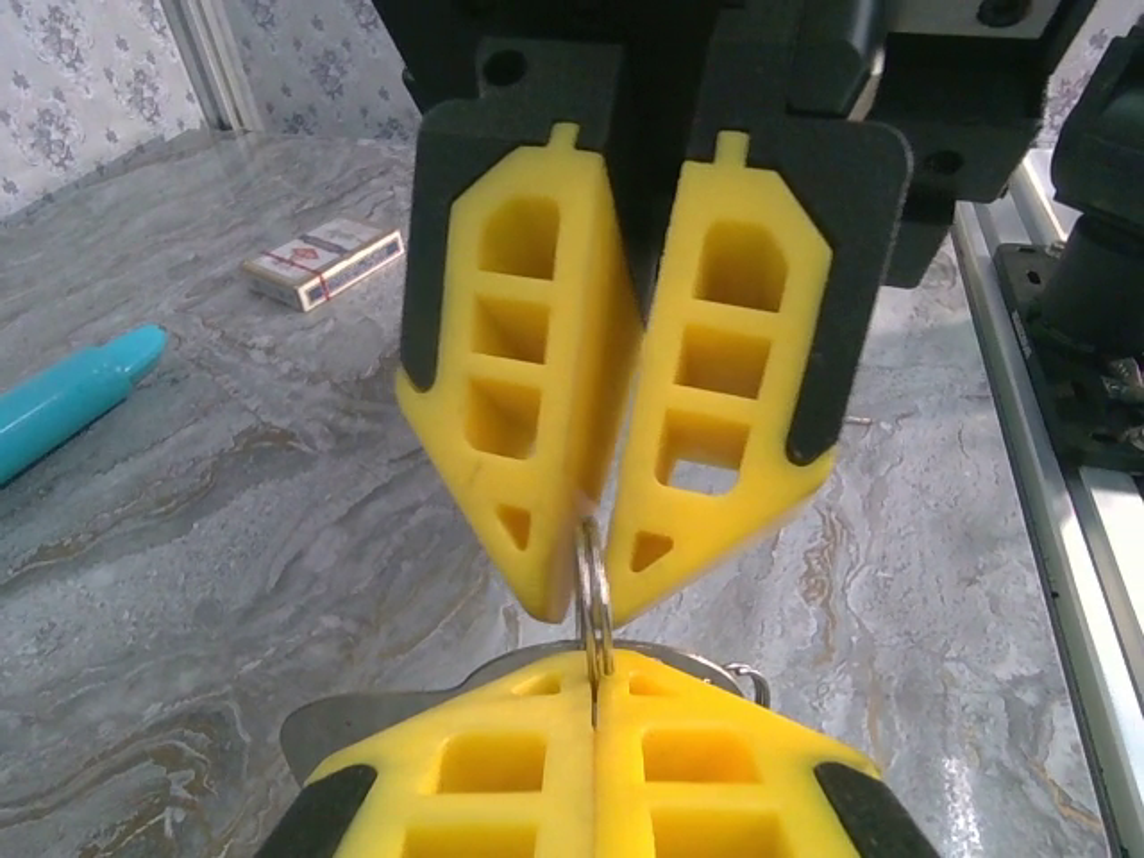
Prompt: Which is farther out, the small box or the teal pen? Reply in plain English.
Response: The small box is further away.

